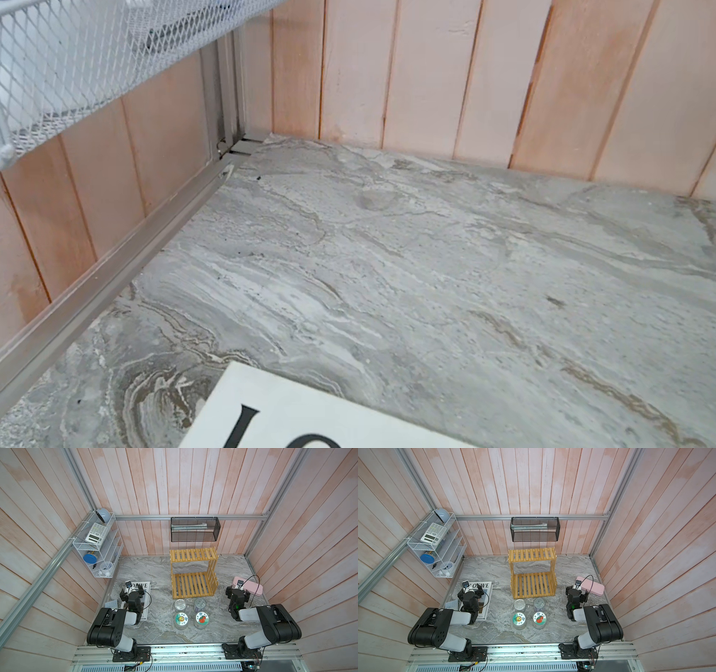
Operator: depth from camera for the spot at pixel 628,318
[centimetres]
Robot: 30.8
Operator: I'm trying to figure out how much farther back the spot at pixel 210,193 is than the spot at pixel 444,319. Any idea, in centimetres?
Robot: 11.7
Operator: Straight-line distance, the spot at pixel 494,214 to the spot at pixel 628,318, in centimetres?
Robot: 10.9
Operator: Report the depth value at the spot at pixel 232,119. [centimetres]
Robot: 51.4
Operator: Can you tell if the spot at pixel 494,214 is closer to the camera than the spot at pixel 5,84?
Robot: no
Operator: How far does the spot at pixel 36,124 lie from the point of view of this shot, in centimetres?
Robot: 15.9
